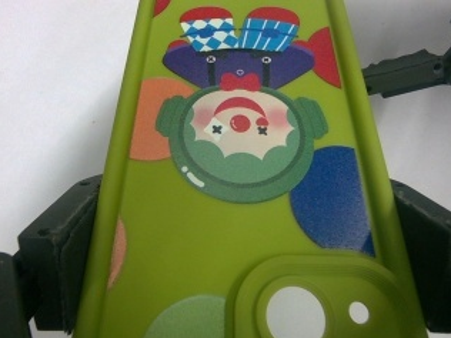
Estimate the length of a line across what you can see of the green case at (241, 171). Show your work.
True span ≈ 6.7 cm
Edges: (104, 171), (386, 171)
Span in the image = 386 − 104 = 282 px
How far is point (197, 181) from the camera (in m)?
0.073
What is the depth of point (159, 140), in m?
0.077
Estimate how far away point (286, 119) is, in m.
0.080
